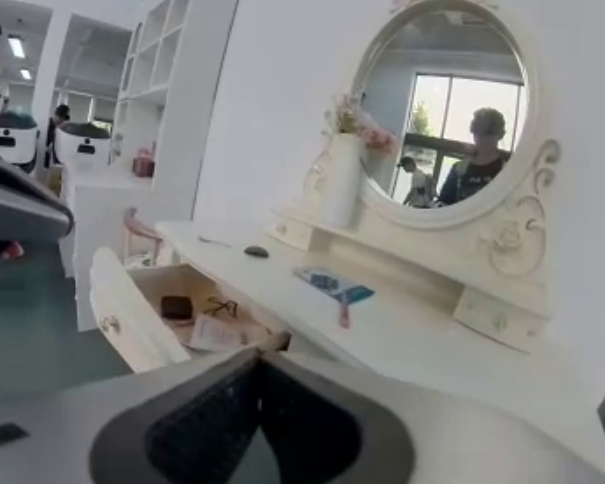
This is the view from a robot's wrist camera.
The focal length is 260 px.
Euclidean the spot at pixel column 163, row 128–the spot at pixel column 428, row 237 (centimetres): 115.6
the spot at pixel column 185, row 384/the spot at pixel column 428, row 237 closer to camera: spot at pixel column 185, row 384
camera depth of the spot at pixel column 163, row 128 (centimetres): 105.5
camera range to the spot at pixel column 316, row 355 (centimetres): 37.8
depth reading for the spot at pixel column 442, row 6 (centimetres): 53.5
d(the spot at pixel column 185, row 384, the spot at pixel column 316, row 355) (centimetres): 33.2
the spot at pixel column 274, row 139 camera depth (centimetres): 95.1
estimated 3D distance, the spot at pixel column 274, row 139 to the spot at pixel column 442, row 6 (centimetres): 69.6
